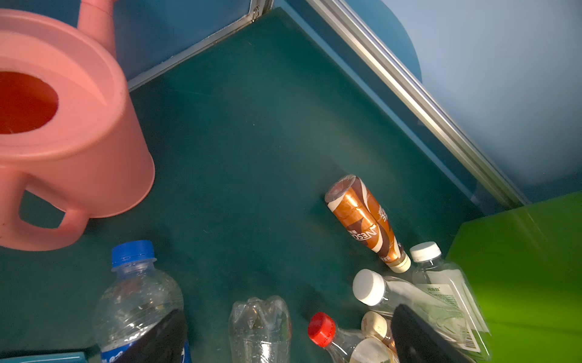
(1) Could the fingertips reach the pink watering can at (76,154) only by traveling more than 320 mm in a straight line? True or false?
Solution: False.
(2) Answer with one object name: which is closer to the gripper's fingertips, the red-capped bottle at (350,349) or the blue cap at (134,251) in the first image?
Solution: blue cap
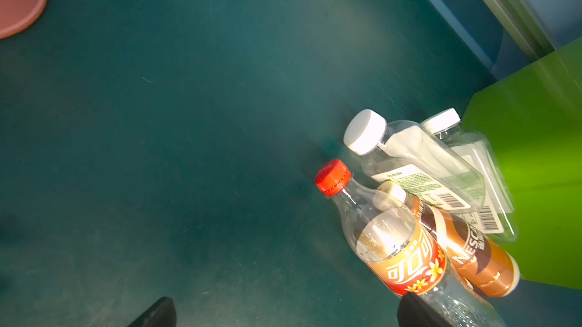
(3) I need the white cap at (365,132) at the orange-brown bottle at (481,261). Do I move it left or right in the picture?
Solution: right
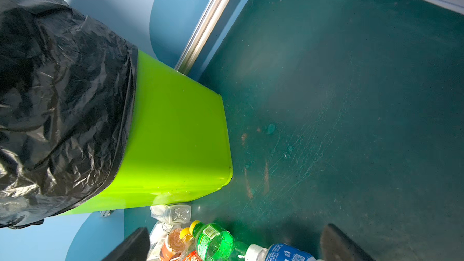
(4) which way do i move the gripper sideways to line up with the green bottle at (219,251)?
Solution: left
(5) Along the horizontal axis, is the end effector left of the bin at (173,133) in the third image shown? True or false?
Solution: False.
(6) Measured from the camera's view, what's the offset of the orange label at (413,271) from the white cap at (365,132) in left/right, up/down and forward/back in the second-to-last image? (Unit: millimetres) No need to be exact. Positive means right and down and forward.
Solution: (30, 107, -22)
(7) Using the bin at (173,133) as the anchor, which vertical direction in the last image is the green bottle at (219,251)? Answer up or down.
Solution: down
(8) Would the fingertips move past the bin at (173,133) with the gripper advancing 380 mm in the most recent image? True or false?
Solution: True.
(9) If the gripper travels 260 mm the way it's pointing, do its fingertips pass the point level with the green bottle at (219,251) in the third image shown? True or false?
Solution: True.
